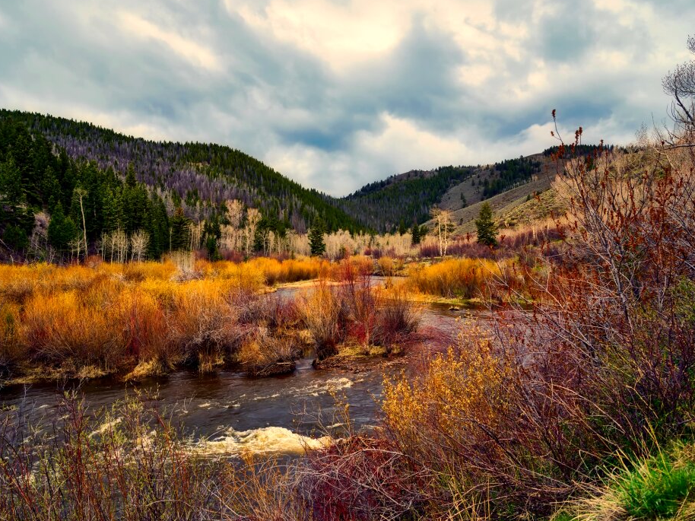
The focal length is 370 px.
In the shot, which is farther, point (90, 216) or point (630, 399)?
point (90, 216)

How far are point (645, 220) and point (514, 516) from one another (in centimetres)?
415

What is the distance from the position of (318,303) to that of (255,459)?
695 cm

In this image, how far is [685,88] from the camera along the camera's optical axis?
18.7 metres

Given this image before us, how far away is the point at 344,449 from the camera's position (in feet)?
14.0

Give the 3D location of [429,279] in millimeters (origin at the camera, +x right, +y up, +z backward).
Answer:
(5103, -1204, -23067)

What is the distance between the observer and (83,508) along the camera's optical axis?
8.58 ft

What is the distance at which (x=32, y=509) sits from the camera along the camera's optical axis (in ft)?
8.26

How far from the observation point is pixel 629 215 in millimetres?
3867

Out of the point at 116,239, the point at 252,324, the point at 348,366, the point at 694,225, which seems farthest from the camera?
the point at 116,239

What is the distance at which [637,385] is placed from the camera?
2928 mm

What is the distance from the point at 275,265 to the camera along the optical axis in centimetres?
3789

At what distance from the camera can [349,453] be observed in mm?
3811

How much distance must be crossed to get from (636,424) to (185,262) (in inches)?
1593

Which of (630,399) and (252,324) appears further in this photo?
(252,324)

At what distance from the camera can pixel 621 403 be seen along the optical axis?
2.86 meters

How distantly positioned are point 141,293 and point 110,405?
5.76 m

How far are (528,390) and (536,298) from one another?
1.86 meters

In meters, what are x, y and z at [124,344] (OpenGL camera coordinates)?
(-6.53, -2.47, -10.66)

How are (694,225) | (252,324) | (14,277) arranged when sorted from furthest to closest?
(14,277) → (252,324) → (694,225)

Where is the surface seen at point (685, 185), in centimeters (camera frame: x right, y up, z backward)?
(399, 89, -439)

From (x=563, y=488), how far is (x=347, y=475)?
5.66 feet

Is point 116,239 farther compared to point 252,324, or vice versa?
point 116,239
